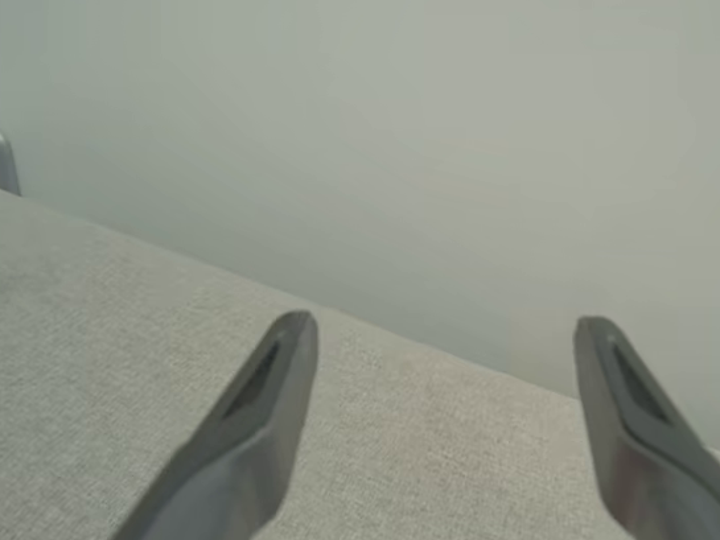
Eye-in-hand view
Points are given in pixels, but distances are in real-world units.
direct distance the spot at (171, 190)–the spot at (345, 218):
18.8 cm
which nearer the spot at (563, 465) vs the spot at (345, 218):
the spot at (563, 465)
camera depth of the spot at (604, 221):
48.3 cm
the spot at (5, 396)/the spot at (0, 539) farther from lens:
the spot at (5, 396)
the spot at (171, 190) depth from viewpoint:
65.7 cm
3D distance between the spot at (5, 396) and the spot at (0, 539):
8.3 cm
